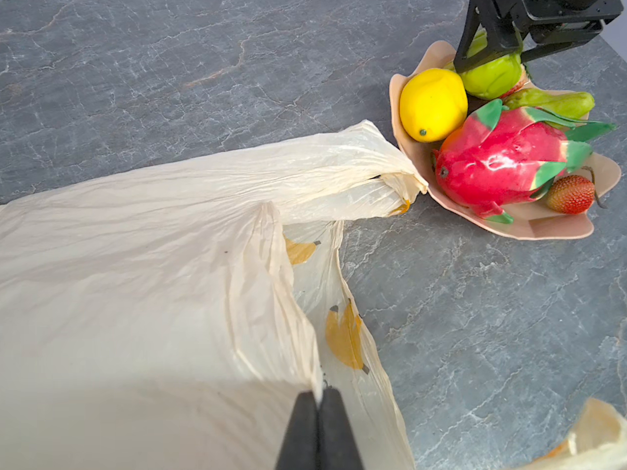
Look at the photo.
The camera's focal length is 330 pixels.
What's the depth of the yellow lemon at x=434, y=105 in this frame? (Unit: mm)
It's 334 millimetres away.

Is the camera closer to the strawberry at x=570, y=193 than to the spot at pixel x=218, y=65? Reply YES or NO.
YES

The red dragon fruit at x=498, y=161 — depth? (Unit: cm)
Roughly 30.5 centimetres from the viewpoint.

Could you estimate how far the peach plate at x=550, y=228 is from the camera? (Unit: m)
About 0.332 metres from the camera.

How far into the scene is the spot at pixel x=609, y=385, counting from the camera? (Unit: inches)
That's 13.0 inches.

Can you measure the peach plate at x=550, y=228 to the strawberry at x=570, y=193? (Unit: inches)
~1.5 inches

